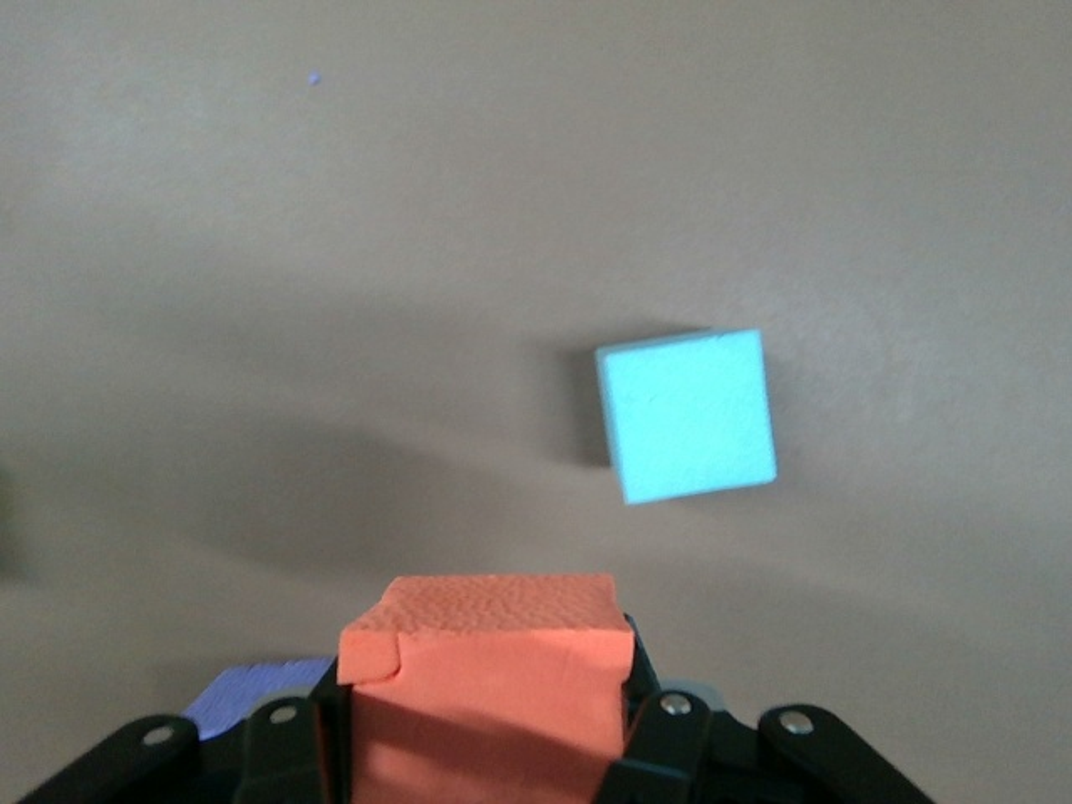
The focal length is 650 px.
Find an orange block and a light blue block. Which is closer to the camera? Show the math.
Orange block: at (486, 677), depth: about 12.1 cm
Light blue block: at (687, 414), depth: about 24.8 cm
Comparison: 12.1 < 24.8
Closer to the camera: orange block
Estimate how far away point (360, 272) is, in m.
0.31
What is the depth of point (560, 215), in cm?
29.9
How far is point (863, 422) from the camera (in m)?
0.30
